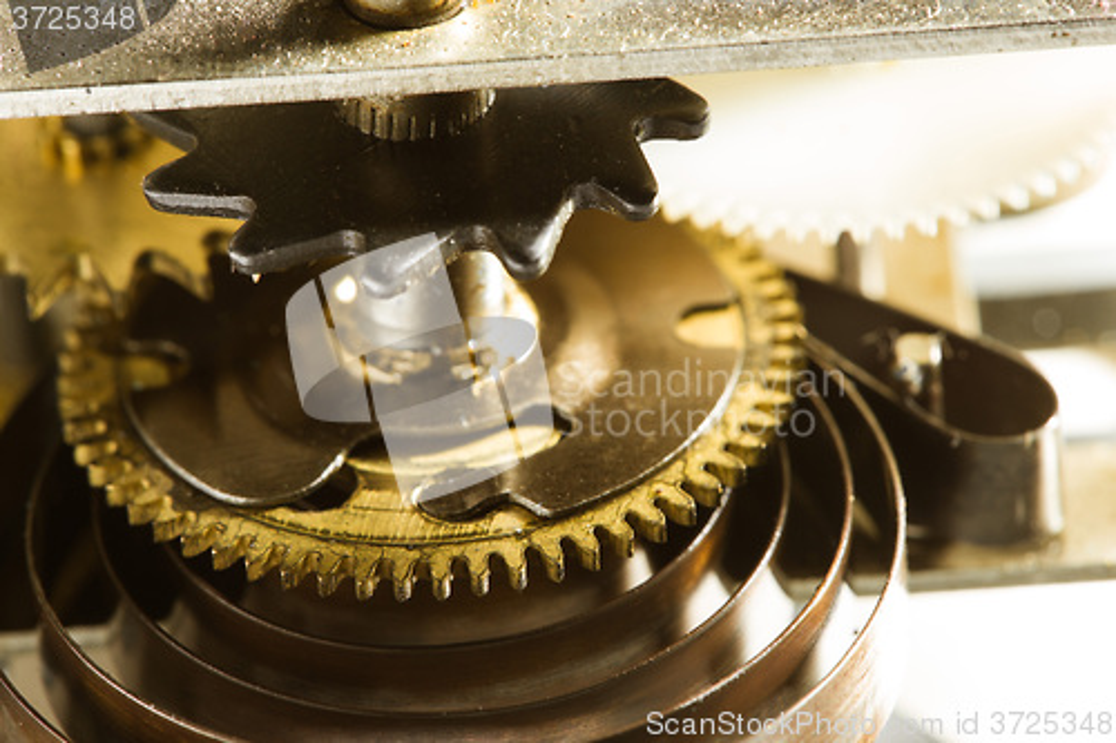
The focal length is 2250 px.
What's the depth to the brass gear @ (400, 525) (millimeters)? Roughly is fine. -> 92
The brass gear @ (400, 525) length (millimeters)? Roughly is fine. -> 28
Please tell me how long the dark metal gear @ (422, 179) is. I need it in millimeters. Roughly is fine. -> 22
